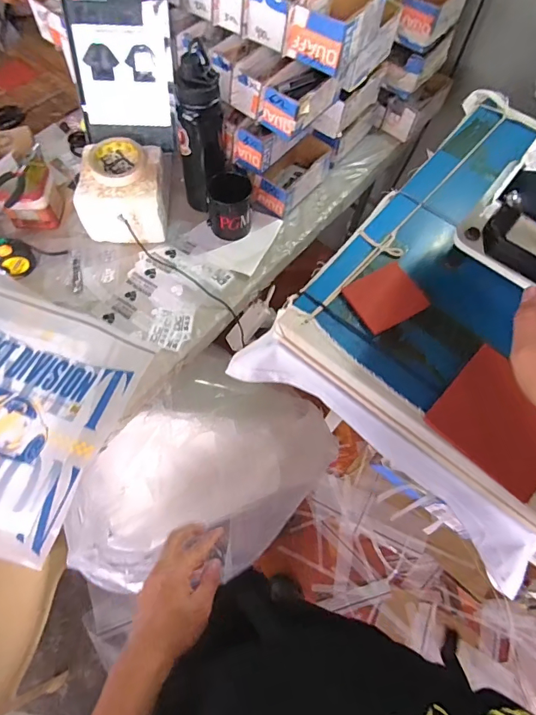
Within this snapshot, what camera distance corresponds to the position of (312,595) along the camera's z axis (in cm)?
123.5

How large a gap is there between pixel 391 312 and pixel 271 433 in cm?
38.5

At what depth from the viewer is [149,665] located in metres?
0.420

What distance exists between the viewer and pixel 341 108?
77.4 centimetres

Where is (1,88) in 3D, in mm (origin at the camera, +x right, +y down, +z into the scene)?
(-649, -657, 992)

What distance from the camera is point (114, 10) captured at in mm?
630

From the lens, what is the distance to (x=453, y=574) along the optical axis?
4.195ft

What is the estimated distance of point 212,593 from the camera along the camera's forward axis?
0.478 m

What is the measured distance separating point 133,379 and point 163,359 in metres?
0.058

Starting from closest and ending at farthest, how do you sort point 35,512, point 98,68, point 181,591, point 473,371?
point 181,591
point 473,371
point 35,512
point 98,68

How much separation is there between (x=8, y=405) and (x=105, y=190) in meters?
0.378

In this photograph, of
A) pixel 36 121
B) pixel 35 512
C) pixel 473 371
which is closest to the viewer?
pixel 473 371

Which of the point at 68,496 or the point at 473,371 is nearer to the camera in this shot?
the point at 473,371

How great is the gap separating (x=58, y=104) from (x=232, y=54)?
50.8 centimetres

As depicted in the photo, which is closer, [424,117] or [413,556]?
[424,117]

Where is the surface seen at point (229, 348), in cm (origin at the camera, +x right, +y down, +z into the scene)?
(-8.5, -2.0, 91.8)

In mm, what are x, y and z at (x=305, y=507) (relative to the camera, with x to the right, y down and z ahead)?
(115, 460, 1322)

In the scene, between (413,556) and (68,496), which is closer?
(68,496)

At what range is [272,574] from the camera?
1239mm

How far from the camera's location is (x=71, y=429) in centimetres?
62.7

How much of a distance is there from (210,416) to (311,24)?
0.628 meters

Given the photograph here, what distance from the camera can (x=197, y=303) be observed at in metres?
0.748

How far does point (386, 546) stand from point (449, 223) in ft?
3.299
